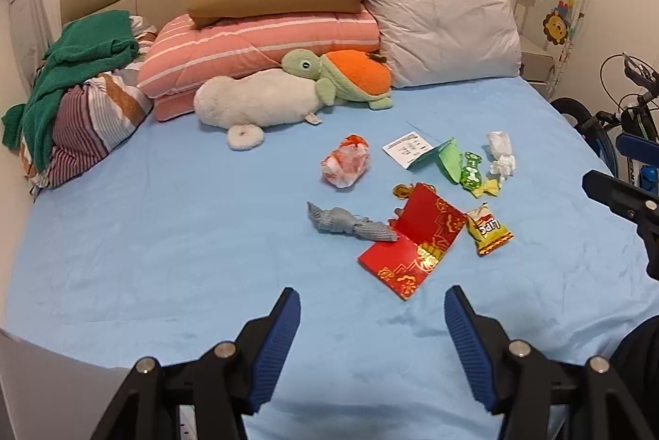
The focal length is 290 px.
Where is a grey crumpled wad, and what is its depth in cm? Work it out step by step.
Pixel: (346, 223)
Edges: (308, 216), (395, 232)
Size in the image = sqrt((395 - 308)**2 + (232 - 216)**2) = 88 px
True size ~ 12.8 cm
Distance = focal length * true size / size in the image = 290 * 12.8 / 88 = 42.2 cm
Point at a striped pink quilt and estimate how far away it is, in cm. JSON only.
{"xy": [256, 46], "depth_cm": 52.1}
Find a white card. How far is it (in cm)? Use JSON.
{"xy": [407, 148], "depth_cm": 54.4}
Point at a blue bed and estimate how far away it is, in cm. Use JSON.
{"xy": [157, 244], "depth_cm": 39.7}
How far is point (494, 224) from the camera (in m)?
0.428
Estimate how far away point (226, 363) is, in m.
0.068
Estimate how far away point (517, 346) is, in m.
0.074
